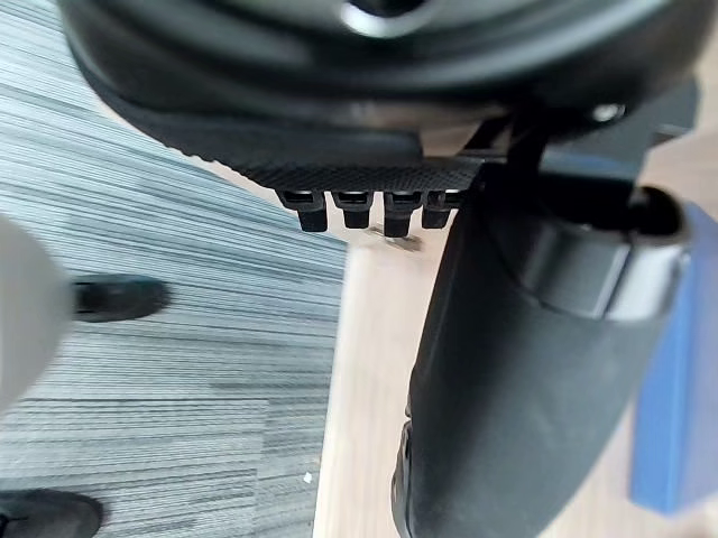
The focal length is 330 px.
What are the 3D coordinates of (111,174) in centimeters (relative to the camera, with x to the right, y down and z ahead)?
(-39.0, -16.5, 49.8)

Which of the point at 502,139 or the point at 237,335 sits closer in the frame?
the point at 502,139

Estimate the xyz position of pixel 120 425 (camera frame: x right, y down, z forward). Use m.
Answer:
(-0.373, 0.206, 0.493)

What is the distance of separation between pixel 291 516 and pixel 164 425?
11.17 inches

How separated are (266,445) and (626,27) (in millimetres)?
679

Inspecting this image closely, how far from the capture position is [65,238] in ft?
1.535

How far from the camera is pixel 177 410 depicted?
0.531m

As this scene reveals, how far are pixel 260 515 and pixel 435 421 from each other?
0.681 m

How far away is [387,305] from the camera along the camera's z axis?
0.660 m

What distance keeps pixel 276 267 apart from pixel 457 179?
1.932 feet

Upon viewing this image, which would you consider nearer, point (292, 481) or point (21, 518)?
point (21, 518)

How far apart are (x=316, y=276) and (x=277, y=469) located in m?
0.359

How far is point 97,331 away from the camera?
484mm

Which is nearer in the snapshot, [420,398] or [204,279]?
[420,398]

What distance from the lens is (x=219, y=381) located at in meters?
0.564

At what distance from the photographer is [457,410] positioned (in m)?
0.056

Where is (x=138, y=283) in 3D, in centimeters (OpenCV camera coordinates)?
(-35.7, -0.4, 51.0)

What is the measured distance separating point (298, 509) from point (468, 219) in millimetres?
727

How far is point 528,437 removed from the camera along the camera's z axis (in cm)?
5.3

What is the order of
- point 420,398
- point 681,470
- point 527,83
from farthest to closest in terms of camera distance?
point 681,470
point 420,398
point 527,83

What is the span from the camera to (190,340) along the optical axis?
1.787ft

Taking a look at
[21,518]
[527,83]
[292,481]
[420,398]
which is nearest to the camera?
[527,83]

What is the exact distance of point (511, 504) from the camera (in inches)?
2.36
